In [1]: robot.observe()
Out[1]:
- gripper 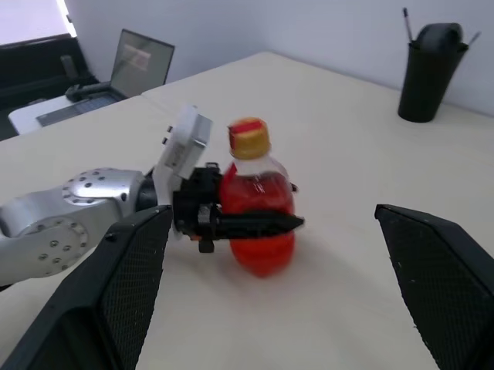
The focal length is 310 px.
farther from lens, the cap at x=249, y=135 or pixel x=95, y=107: pixel x=95, y=107
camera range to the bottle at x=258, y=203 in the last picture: 240 mm
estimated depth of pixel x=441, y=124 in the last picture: 488 mm
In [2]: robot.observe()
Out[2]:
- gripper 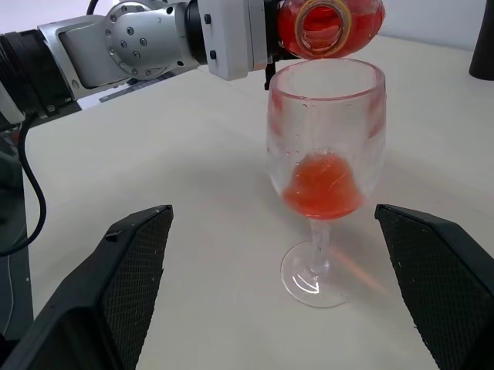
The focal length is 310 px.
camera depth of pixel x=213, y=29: 184 mm
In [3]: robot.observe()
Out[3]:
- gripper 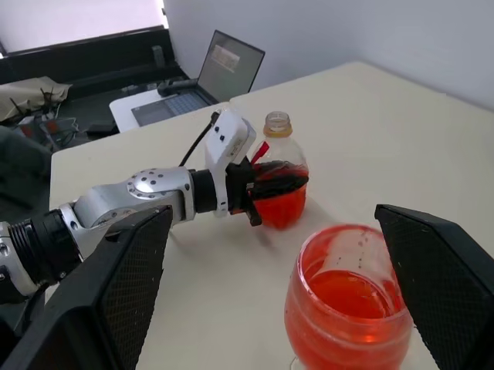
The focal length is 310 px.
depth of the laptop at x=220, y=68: 1010 mm
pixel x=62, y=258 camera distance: 279 mm
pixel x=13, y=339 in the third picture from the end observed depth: 272 mm
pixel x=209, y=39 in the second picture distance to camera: 192 mm
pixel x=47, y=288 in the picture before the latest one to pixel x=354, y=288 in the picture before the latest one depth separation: 52 mm
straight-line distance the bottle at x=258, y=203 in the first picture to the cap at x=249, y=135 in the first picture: 56 mm
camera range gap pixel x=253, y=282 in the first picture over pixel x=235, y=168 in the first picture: 51 mm
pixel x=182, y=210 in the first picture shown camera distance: 249 mm
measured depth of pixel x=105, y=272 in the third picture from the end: 63 mm
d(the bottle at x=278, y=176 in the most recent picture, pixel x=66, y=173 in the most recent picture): 414 mm
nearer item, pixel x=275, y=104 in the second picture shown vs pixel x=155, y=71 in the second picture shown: pixel x=275, y=104 in the second picture shown
